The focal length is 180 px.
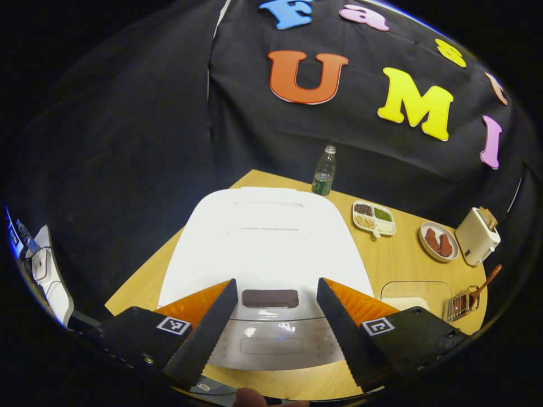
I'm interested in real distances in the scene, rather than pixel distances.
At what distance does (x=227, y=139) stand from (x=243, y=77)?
334mm

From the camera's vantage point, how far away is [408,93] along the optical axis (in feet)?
1.326

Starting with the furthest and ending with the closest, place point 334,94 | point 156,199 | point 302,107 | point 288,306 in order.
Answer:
point 156,199, point 302,107, point 334,94, point 288,306

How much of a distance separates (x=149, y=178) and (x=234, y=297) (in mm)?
681

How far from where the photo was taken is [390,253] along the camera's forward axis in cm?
38.1

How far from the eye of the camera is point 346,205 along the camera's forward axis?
567 millimetres

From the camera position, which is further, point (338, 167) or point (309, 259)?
point (338, 167)

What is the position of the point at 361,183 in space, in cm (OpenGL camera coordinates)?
(37.6, 9.7, -68.5)

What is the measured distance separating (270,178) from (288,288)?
56.6 cm

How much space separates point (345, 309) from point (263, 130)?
74.2 centimetres

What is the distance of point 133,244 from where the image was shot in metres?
0.620

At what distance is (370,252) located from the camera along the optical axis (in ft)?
1.276

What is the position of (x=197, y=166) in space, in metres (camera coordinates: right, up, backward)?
(-0.340, 0.192, -0.766)

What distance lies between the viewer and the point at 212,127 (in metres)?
0.718

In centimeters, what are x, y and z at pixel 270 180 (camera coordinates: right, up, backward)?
(-0.4, 10.1, -68.1)

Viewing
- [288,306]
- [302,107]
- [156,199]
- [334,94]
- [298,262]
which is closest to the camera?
[288,306]

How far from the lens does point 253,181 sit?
0.658m

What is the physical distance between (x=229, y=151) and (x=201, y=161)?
143 mm

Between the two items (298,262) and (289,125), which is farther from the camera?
(289,125)

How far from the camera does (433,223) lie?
1.529 ft

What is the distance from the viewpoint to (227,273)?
0.563 feet

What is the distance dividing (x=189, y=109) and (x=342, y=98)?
1.971 feet

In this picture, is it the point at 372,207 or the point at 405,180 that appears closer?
the point at 372,207
